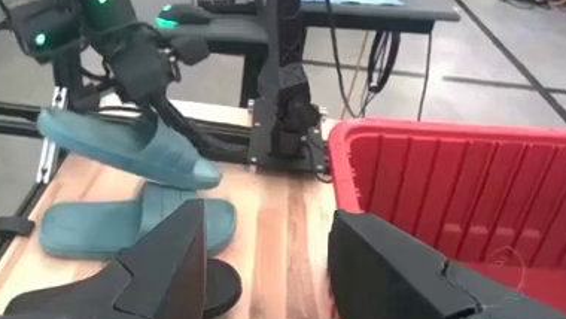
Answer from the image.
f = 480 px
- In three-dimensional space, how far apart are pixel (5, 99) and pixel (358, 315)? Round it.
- 2.70 meters
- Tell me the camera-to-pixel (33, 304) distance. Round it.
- 0.50 meters
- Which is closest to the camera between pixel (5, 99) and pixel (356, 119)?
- pixel (356, 119)
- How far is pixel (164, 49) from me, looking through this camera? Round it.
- 0.57 meters
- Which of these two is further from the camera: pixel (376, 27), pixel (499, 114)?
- pixel (499, 114)
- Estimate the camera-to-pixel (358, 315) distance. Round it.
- 0.09 meters
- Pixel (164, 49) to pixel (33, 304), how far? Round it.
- 0.33 meters
